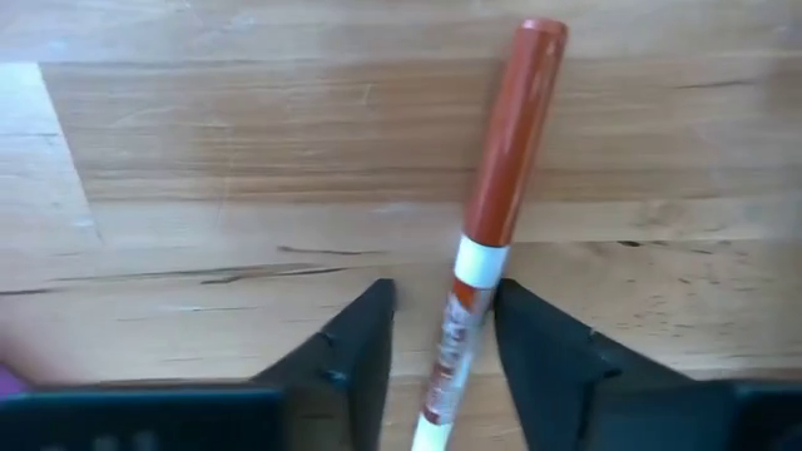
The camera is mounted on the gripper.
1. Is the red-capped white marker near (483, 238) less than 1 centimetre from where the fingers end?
no
